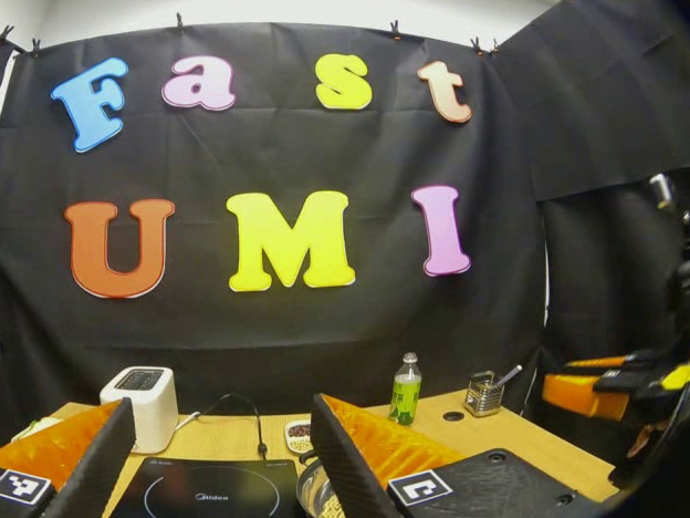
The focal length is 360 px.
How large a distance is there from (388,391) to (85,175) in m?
1.098

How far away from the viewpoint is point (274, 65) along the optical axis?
0.957 metres

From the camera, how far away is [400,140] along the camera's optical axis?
101.8 centimetres

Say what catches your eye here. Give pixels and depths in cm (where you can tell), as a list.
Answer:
- pot (320,499)
- cooktop (204,516): 34.4 cm

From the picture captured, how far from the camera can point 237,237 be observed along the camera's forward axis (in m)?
0.883

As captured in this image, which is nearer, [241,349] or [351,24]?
[241,349]

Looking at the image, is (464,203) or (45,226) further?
(464,203)

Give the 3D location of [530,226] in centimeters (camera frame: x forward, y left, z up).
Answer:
(103.7, -61.8, 10.8)

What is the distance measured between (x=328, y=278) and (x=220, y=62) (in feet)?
2.705

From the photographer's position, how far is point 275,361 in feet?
2.852

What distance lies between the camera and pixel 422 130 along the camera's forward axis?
103.4cm

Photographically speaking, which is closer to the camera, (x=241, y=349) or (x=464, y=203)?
(x=241, y=349)

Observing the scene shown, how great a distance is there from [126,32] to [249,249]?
40.05 inches

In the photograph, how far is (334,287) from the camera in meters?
0.936

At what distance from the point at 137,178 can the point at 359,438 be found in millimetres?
955

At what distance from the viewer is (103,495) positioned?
70mm

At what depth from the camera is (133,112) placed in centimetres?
82.0

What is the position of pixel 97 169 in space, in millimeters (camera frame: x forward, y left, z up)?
(773, 667, 289)
